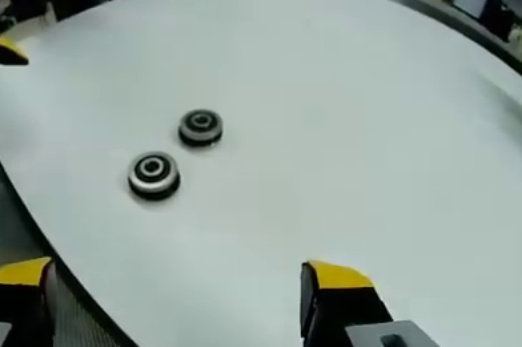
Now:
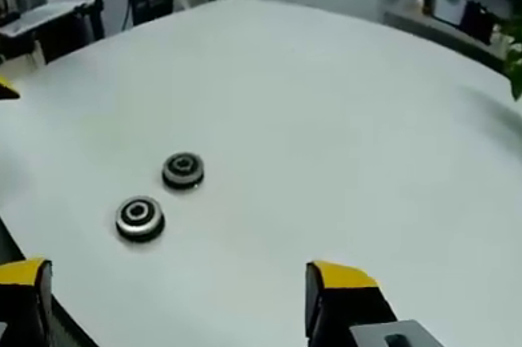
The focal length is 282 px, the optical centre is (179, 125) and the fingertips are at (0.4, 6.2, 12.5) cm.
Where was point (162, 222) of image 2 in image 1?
[177, 180]
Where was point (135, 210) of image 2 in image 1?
[149, 166]
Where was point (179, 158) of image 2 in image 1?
[196, 115]
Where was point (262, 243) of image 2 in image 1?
[279, 209]
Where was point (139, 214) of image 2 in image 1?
[153, 170]
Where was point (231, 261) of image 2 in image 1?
[247, 225]
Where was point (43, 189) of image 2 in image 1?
[52, 149]
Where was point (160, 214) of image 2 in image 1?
[175, 171]
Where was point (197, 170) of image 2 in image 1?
[216, 128]
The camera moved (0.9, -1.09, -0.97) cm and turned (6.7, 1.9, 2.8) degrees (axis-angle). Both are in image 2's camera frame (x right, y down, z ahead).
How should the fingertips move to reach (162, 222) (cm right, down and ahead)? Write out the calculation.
In image 1: (177, 180)
Lens distortion: small
Without the rotation = (177, 180) rotated by (-6.7, -1.9, -2.8) degrees = (171, 215)
Parallax in x = 171 - 162 = 9 px, too small to triangulate
Estimated depth ≈ 24.2 cm
Right of the camera ≈ -1.5 cm
Down from the camera ≈ 8.7 cm
From the fingertips = (right, down, depth) - fingertips = (-1.5, 8.7, 24.2) - (0.4, 6.2, 12.5) = (-1.9, 2.5, 11.7) cm
Is that point where the fingertips would close? no
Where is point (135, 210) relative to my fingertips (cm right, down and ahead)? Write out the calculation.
In image 1: (149, 166)
Lens distortion: small
Without the rotation = (149, 166) rotated by (-6.7, -1.9, -2.8) degrees = (142, 202)
Parallax in y = 202 - 210 = -8 px, too small to triangulate
Estimated depth ≈ 24.1 cm
Right of the camera ≈ -3.9 cm
Down from the camera ≈ 7.6 cm
From the fingertips = (right, down, depth) - fingertips = (-3.9, 7.6, 24.1) - (0.4, 6.2, 12.5) = (-4.3, 1.4, 11.6) cm
Is that point where the fingertips would close? no
